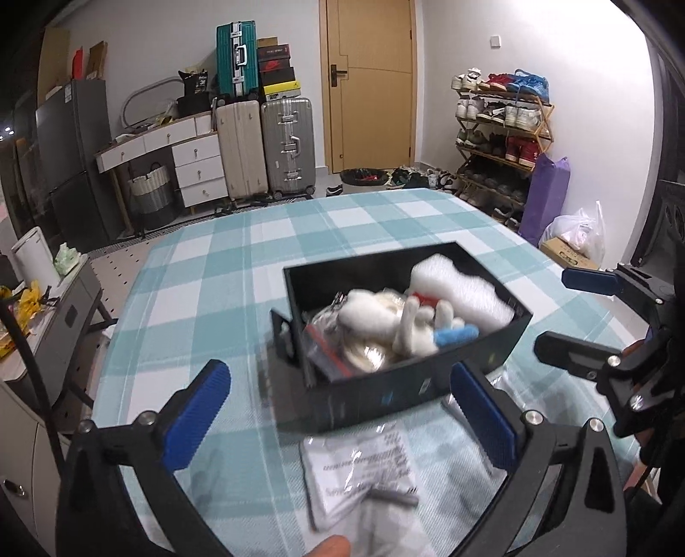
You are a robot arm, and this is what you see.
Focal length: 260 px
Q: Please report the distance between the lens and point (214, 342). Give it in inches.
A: 9.7in
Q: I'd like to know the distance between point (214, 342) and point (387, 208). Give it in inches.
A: 16.1in
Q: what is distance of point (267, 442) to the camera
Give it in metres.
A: 0.167m
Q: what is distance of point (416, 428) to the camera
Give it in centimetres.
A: 17.5cm
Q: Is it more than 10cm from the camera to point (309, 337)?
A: yes
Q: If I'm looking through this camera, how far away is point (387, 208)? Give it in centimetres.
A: 51.0cm
